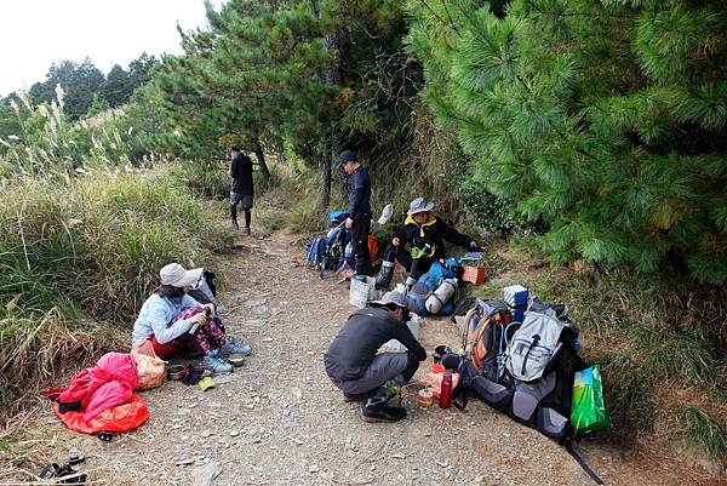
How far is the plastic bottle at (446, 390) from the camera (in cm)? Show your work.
Edge pixels: (447, 371), (444, 409)
Real span ~ 30.2 cm
Span in the image = sqrt((447 - 444)**2 + (409 - 371)**2) = 38 px
Focal length ~ 490 px
Depth = focal length * real span / span in the image = 490 * 30.2 / 38 = 389.4 cm
